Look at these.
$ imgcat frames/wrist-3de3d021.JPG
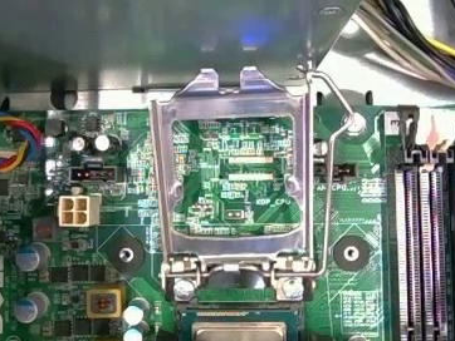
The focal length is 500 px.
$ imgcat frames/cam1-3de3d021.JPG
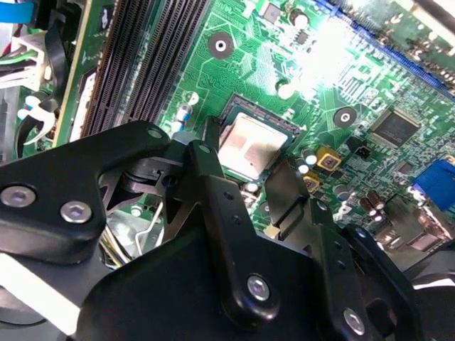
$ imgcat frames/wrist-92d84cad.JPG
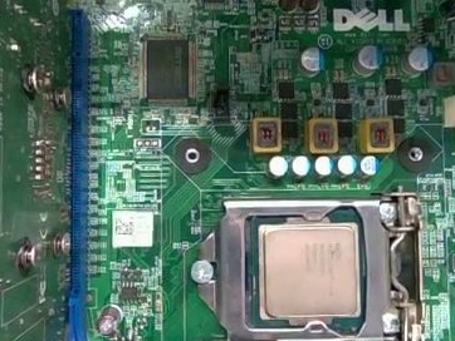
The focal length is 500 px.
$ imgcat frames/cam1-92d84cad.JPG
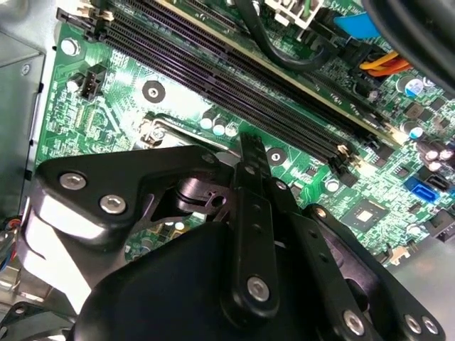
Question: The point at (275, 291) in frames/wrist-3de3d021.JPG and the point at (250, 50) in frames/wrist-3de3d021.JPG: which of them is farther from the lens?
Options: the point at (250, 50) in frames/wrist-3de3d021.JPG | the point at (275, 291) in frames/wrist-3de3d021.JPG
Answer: the point at (275, 291) in frames/wrist-3de3d021.JPG

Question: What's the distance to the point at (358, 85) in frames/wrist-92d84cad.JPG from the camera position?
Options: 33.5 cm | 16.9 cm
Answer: 16.9 cm

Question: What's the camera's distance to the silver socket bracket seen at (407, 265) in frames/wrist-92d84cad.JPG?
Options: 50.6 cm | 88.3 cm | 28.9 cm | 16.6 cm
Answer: 16.6 cm

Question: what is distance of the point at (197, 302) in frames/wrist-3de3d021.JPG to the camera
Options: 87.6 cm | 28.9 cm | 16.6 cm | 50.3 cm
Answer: 16.6 cm

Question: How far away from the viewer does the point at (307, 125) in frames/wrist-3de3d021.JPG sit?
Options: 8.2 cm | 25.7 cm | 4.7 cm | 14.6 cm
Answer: 14.6 cm

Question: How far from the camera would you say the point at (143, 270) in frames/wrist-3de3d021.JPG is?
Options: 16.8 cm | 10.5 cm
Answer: 16.8 cm

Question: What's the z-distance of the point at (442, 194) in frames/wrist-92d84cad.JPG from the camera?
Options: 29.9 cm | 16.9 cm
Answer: 16.9 cm

